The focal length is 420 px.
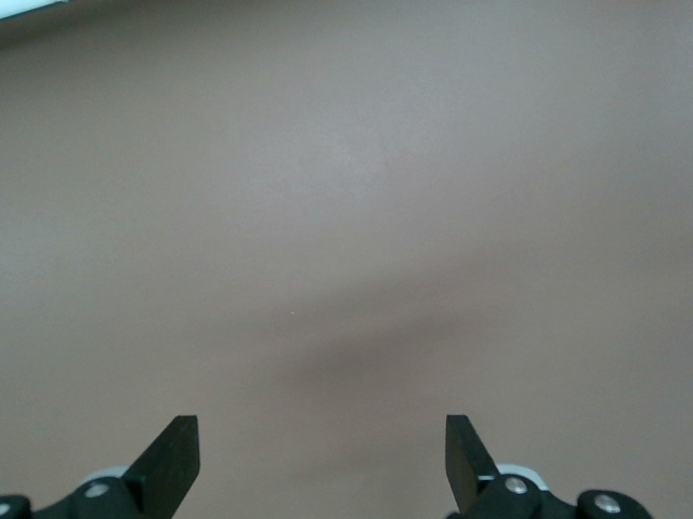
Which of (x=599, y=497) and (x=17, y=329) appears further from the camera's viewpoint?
(x=17, y=329)

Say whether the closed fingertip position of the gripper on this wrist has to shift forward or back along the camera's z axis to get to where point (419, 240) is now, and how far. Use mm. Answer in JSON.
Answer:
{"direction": "forward", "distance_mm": 394}

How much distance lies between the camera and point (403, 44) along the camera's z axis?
529mm

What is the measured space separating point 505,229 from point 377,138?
0.207 meters

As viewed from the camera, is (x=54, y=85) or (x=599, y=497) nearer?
(x=599, y=497)

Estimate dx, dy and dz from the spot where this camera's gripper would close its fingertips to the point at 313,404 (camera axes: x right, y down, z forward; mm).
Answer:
(-41, 136, 424)

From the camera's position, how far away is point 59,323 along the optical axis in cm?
57.9

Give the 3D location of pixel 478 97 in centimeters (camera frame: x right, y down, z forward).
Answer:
(16.4, -21.4, 53.5)

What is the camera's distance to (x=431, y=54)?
0.530 m

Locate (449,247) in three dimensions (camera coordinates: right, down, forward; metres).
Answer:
(0.133, -0.023, 0.559)

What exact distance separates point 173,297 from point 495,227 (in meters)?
0.444

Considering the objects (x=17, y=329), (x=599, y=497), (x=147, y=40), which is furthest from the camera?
(x=17, y=329)

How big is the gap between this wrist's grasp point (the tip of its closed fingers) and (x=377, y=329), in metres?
0.413

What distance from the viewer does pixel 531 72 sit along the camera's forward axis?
1.742 ft

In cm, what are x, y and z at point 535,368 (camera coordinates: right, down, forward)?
(25.7, 14.4, 57.7)

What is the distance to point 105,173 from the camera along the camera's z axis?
0.553 metres

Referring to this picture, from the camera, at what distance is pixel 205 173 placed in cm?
55.1

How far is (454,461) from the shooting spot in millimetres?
141

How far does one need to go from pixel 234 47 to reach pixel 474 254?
41.2 cm

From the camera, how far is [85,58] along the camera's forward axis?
21.10 inches

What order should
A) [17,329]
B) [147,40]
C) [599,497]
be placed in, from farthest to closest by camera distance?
[17,329], [147,40], [599,497]

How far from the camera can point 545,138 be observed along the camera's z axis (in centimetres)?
54.1

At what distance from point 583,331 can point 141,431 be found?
25.04 inches

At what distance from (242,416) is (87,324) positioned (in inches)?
9.86

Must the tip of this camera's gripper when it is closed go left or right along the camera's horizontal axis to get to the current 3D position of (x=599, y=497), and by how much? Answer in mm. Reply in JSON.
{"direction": "right", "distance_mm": 68}

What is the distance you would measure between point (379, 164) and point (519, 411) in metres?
0.392
